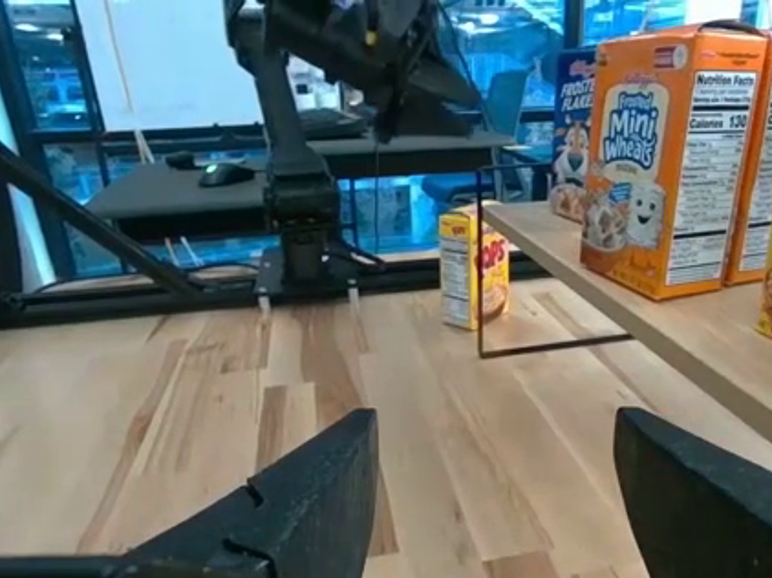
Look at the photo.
Q: Which side would I find the blue cereal box located at (x=577, y=61) on relative to my fingers, left or right?
A: Right
Q: Forward gap along the gripper's pointing direction between gripper tips and the blue cereal box located at (x=577, y=61)?
A: 0.368 metres
Q: How big a vertical shift, in the tool frame, aims the gripper at the blue cereal box located at (x=577, y=61)?
A: Up 0.088 metres
